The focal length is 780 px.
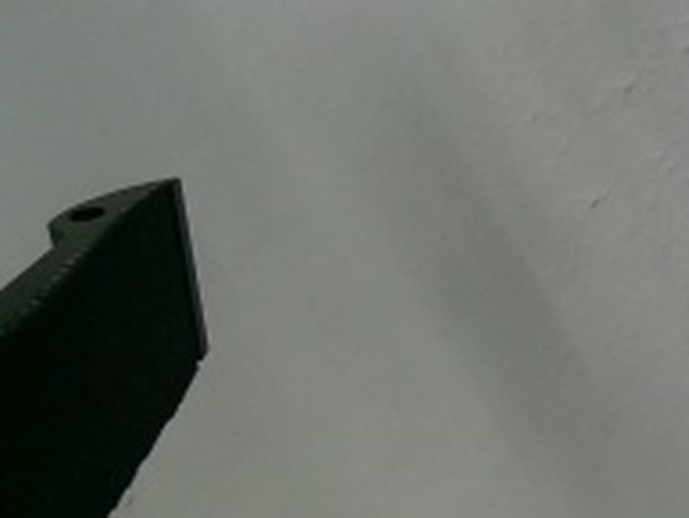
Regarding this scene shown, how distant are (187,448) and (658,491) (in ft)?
0.43

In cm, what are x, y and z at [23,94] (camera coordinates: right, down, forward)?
(-8.5, -4.5, 22.4)

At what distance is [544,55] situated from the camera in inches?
8.11

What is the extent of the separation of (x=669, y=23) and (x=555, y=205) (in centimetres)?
6.1

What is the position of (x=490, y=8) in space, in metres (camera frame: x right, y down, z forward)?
(0.040, -0.069, 0.207)

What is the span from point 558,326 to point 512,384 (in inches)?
0.80

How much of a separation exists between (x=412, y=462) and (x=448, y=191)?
0.247 ft

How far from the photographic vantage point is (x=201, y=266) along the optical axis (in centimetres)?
22.1

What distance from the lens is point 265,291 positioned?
0.22 meters

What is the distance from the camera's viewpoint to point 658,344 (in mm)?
207

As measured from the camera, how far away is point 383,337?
21.6cm

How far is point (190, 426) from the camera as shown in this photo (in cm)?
22.3

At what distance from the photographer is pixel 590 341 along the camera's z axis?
0.21 metres

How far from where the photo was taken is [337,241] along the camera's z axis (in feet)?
0.71

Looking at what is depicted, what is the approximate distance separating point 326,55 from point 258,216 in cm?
4.8

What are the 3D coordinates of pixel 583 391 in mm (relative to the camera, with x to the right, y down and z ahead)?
(67, 37, 210)

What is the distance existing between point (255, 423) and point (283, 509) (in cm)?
2.5

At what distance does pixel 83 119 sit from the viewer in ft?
0.73
